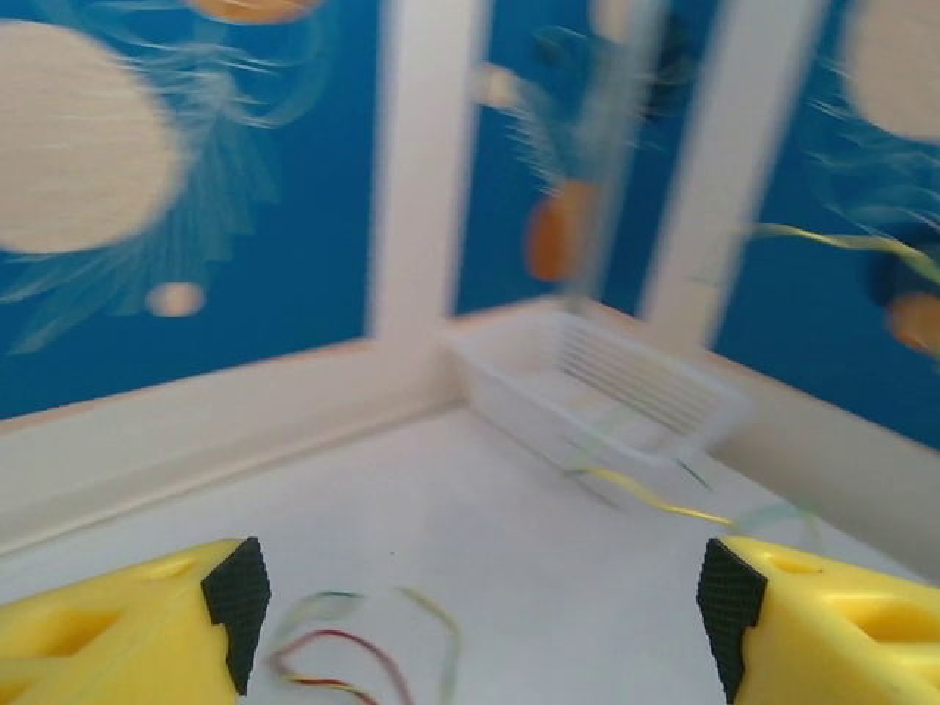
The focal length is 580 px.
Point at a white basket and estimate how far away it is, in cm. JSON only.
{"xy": [573, 388], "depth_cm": 92.5}
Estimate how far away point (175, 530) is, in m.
0.570
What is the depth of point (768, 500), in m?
0.735
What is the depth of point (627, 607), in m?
0.555
